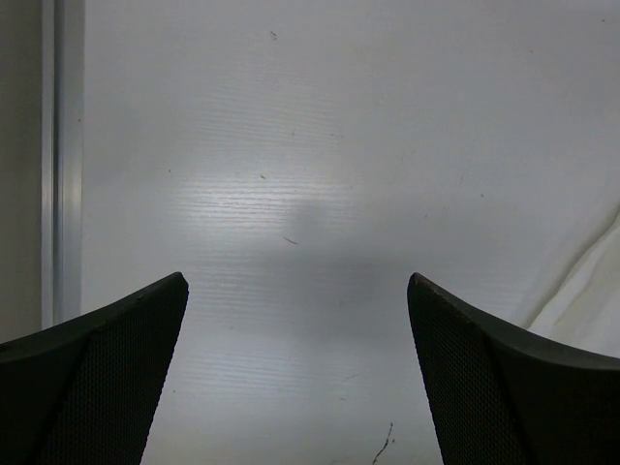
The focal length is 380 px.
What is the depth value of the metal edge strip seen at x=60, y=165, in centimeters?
32.7 cm
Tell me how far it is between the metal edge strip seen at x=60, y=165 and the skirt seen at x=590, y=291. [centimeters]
46.8 cm
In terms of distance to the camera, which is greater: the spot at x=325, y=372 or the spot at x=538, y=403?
the spot at x=325, y=372
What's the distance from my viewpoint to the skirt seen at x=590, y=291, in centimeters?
32.1 cm
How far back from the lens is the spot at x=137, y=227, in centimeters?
31.4 cm
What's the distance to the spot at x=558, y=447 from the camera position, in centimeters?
6.1 cm
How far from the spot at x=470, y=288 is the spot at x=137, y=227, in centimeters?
28.3 cm
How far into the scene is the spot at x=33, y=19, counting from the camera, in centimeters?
31.7 cm
